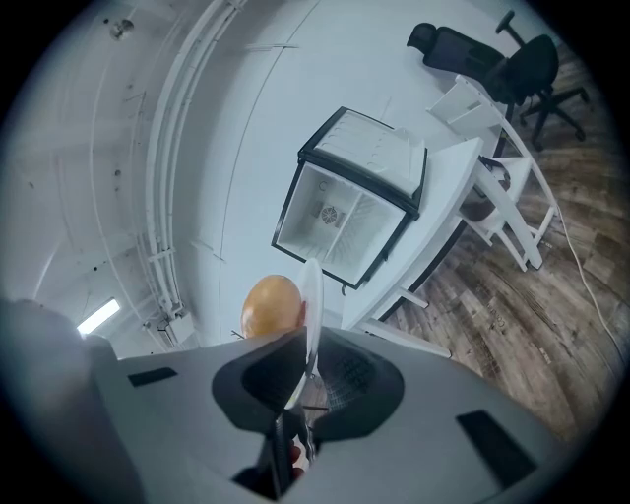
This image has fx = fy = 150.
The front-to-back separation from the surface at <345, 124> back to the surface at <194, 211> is 109.9 cm.
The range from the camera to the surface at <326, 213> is 76.1 cm.
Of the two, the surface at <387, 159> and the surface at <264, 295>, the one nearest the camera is the surface at <264, 295>.
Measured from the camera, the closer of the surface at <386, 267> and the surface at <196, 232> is the surface at <386, 267>.
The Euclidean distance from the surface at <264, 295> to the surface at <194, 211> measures 214.5 cm.
